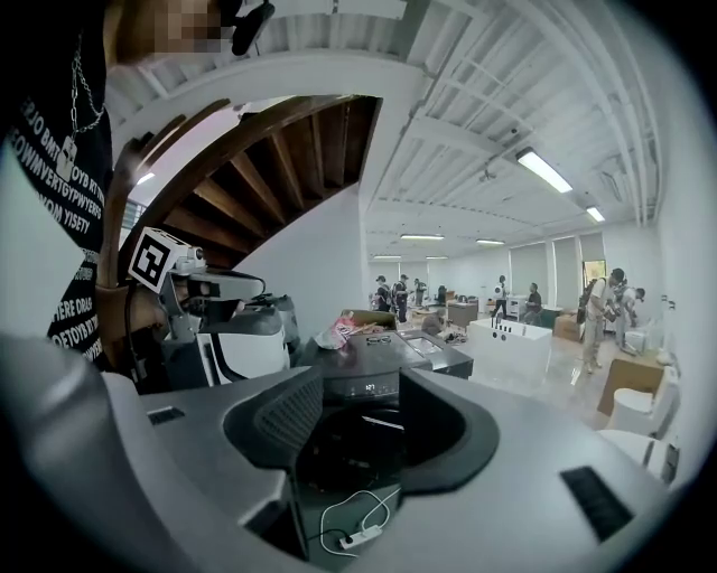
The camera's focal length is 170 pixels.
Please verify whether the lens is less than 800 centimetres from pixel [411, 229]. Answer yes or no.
yes
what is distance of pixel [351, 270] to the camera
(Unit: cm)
roughly 214 centimetres
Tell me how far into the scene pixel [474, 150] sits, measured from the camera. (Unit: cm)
roughly 119 centimetres
